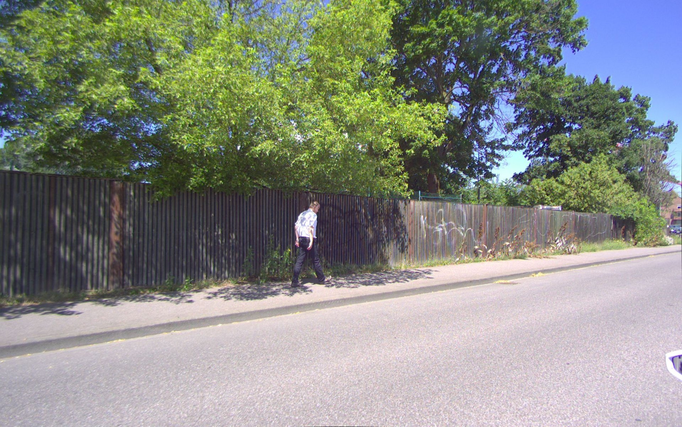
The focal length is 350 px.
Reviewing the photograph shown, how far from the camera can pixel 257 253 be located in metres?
8.20

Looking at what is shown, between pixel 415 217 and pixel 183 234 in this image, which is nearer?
pixel 183 234

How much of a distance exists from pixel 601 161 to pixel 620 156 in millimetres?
3539

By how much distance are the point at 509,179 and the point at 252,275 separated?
113 ft

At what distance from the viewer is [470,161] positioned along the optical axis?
2454 centimetres

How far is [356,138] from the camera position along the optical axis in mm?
6493

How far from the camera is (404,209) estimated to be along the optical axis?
11258mm

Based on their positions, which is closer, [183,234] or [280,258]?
[183,234]

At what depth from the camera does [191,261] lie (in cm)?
735

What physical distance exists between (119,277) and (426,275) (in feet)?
22.3

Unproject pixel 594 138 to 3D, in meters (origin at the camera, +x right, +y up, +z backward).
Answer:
(20.32, 6.04, -28.29)

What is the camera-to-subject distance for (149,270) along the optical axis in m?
6.92

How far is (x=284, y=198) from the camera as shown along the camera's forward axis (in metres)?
8.69

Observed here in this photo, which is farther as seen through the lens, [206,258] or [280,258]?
[280,258]

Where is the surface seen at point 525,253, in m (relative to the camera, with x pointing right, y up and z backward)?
(7.72, -1.52, -14.84)

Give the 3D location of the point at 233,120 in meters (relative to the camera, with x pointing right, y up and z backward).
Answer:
(-1.63, 1.37, -5.21)

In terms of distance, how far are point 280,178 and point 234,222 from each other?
1.65m

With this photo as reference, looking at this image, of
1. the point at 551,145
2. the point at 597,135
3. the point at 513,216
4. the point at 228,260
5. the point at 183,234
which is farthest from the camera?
the point at 551,145

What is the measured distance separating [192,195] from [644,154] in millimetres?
36877

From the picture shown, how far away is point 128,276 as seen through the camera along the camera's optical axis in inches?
267

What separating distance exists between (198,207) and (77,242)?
84.2 inches

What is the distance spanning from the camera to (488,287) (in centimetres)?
833

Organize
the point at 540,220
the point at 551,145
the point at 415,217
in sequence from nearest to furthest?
the point at 415,217 < the point at 540,220 < the point at 551,145
